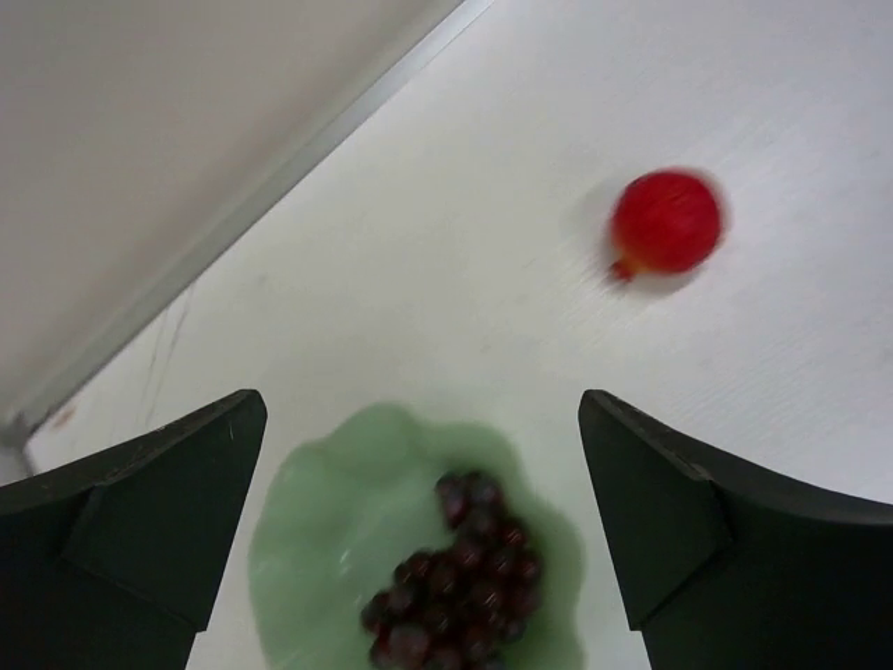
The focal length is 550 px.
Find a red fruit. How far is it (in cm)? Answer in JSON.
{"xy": [667, 212], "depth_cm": 31.1}
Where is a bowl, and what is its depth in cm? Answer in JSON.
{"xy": [352, 503], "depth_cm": 39.2}
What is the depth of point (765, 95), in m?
0.357
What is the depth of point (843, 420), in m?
0.331
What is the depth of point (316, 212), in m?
0.447
